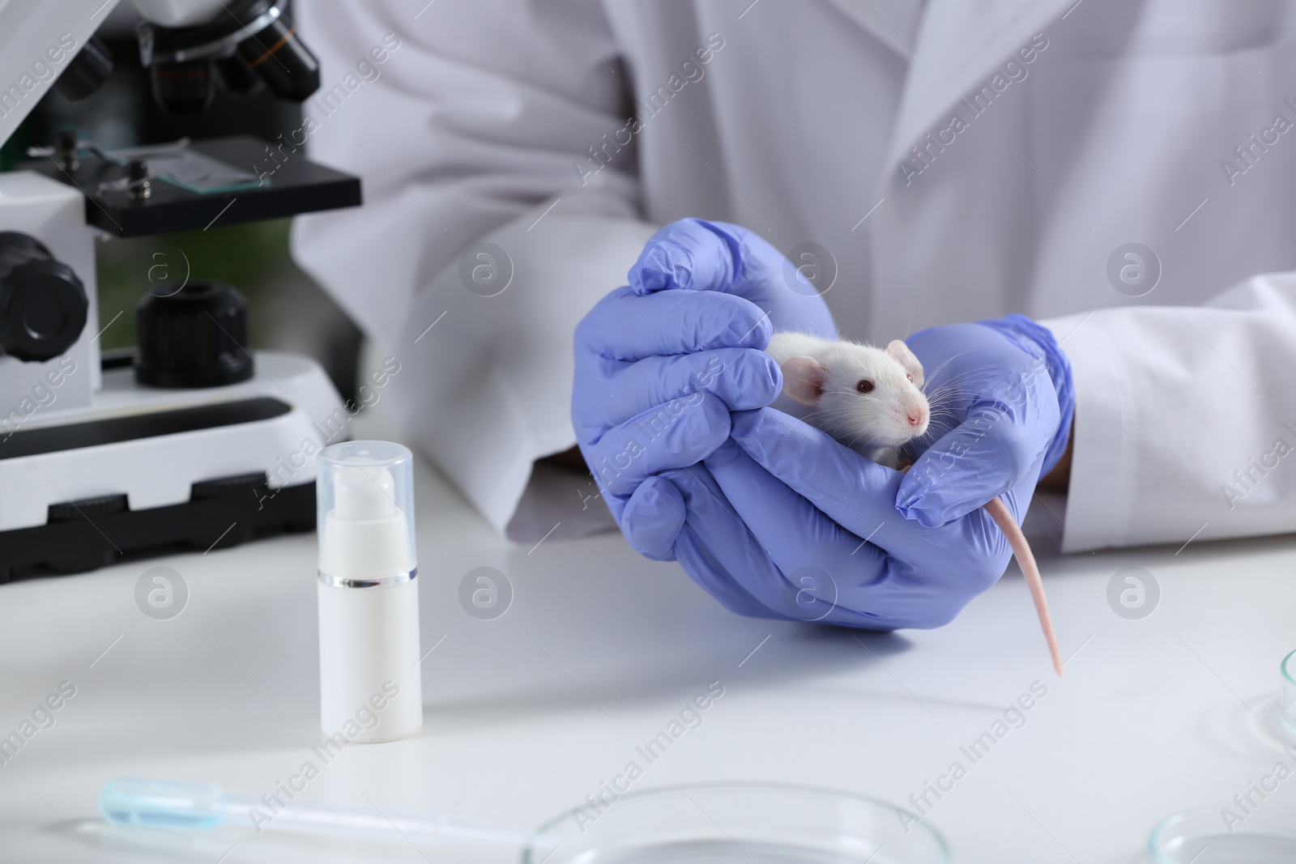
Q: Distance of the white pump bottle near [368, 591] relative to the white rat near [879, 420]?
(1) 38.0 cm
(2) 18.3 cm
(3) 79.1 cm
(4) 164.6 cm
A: 2
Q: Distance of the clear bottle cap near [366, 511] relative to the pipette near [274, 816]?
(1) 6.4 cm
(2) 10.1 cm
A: 2
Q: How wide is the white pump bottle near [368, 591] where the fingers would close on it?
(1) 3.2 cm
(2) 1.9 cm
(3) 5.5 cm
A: 1
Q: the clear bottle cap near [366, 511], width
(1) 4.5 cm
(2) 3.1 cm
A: 2
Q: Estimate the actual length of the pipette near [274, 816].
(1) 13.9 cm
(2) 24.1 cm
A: 1
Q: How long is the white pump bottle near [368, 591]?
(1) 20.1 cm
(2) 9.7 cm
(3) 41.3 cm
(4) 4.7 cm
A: 2
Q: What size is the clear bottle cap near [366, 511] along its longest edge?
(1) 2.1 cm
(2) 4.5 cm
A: 2
